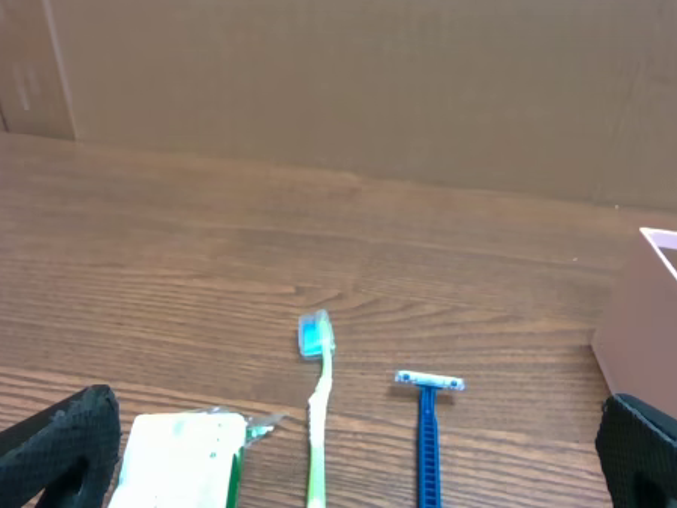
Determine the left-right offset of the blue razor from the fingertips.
4.3 cm to the right
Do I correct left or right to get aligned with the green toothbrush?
Left
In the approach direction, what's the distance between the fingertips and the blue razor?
16.9 cm
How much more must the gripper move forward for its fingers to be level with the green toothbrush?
20.6 cm
